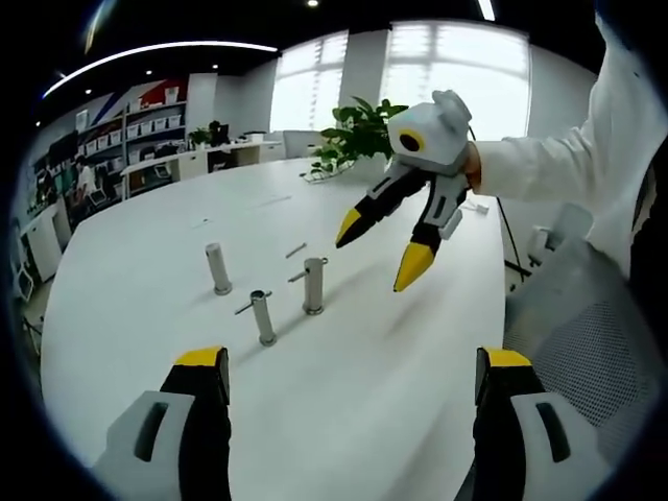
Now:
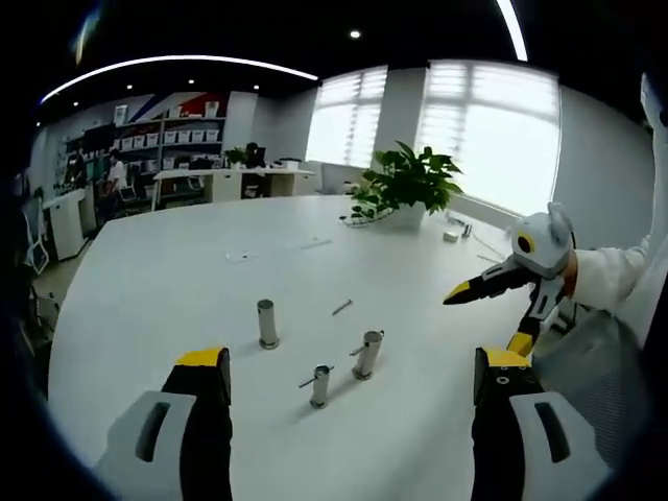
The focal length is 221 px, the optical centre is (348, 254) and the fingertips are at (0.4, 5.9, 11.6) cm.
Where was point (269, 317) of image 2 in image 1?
[218, 260]
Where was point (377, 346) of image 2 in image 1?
[319, 271]
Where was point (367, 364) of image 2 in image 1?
[315, 296]
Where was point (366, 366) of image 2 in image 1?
[314, 299]
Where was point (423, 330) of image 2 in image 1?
[376, 266]
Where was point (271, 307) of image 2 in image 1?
[219, 250]
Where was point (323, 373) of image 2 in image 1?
[258, 298]
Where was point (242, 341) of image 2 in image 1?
[199, 293]
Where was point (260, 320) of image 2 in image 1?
[210, 266]
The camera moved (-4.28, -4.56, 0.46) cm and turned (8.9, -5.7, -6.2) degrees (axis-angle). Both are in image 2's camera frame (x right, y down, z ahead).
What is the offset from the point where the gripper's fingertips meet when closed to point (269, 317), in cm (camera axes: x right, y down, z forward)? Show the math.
Match in image 1: (218, 260)
Lens distortion: too large to triangulate
Depth ≈ 23.7 cm
Right of the camera ≈ -9.1 cm
Down from the camera ≈ 7.3 cm
Offset = (right, down, depth) - fingertips = (-9.1, 7.3, 23.7) - (0.4, 5.9, 11.6) = (-9.5, 1.4, 12.1) cm
Would the fingertips close on that exact spot? no
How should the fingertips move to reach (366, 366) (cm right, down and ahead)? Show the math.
Match in image 1: (314, 299)
Lens distortion: too large to triangulate
Depth ≈ 22.6 cm
Right of the camera ≈ 2.1 cm
Down from the camera ≈ 12.8 cm
Offset = (right, down, depth) - fingertips = (2.1, 12.8, 22.6) - (0.4, 5.9, 11.6) = (1.7, 6.9, 11.0) cm
Would the fingertips close on that exact spot? no
